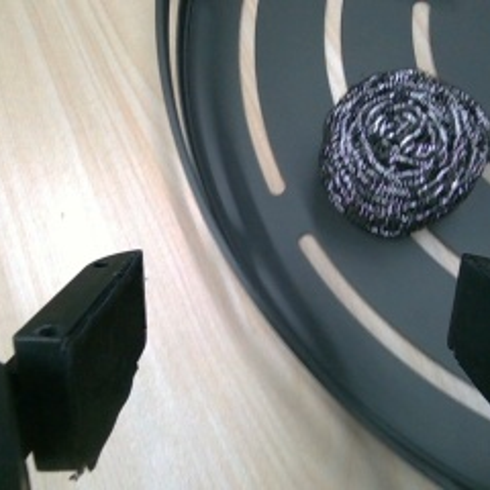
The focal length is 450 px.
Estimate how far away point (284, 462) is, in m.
0.173
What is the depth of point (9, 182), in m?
0.209
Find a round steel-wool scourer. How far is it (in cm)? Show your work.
Pixel: (407, 127)
Endpoints: (341, 209), (461, 90)
Apparent size = √((461 − 341)² + (209 − 90)²) = 169 px
Real size ≈ 6.0 cm
Depth = focal length × real size ÷ apparent size = 450 × 6.0 ÷ 169 = 16.0 cm
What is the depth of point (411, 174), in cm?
15.0
